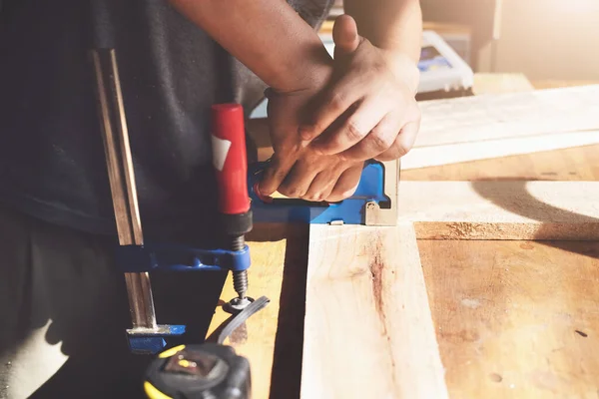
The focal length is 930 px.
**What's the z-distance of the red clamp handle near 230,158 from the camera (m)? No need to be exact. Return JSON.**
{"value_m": 0.86}

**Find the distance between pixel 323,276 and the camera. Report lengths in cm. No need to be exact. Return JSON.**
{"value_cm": 98}

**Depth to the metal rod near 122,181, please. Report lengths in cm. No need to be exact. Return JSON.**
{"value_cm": 91}

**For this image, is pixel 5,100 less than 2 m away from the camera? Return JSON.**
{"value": true}

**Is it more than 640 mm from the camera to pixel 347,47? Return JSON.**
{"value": true}

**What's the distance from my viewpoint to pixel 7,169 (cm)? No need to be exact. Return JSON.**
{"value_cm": 98}

